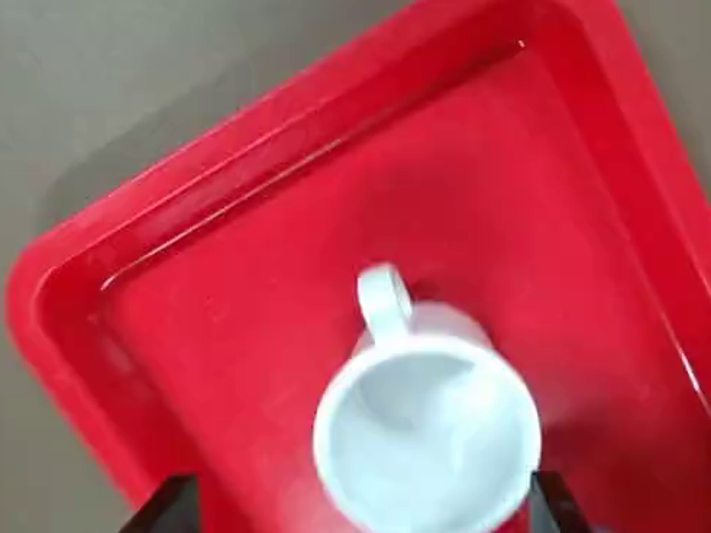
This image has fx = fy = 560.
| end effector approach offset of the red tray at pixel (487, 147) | 8.9cm |
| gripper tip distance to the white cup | 7.5cm |
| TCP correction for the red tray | right by 4.4cm; up by 10.0cm |
